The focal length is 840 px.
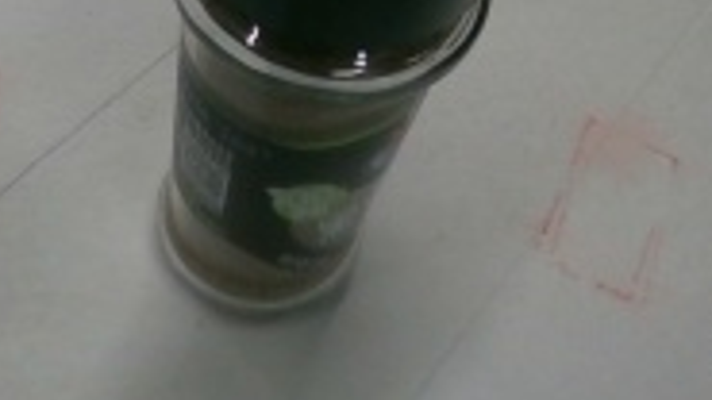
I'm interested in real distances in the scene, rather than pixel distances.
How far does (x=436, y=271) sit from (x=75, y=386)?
0.078 meters

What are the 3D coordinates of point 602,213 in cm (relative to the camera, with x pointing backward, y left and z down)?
(-19.8, -5.5, 0.3)

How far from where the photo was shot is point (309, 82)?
105 millimetres

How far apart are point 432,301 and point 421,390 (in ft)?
0.065

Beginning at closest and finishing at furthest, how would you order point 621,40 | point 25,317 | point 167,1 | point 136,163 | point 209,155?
point 209,155 → point 25,317 → point 136,163 → point 167,1 → point 621,40

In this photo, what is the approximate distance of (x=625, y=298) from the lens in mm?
188

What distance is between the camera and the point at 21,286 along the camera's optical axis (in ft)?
0.520

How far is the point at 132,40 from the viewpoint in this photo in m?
0.194

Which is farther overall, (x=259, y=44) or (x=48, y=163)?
(x=48, y=163)

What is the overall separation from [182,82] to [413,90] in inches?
1.40

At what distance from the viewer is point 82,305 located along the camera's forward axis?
159 mm

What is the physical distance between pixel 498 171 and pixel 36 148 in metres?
0.103

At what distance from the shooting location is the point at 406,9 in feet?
0.326

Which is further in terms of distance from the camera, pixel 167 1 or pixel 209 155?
pixel 167 1

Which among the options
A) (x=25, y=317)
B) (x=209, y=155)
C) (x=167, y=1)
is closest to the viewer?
(x=209, y=155)

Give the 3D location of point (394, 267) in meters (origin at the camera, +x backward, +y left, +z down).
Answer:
(-0.179, -0.008, 0.014)

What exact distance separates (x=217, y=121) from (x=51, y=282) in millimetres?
64

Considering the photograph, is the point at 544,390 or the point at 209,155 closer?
the point at 209,155

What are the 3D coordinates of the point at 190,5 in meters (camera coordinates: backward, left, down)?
(-0.105, 0.021, -0.024)

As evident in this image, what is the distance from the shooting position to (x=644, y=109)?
0.713ft

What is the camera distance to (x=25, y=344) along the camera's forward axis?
0.501 feet

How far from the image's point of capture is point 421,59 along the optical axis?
109mm

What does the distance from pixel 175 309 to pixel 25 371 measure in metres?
0.031
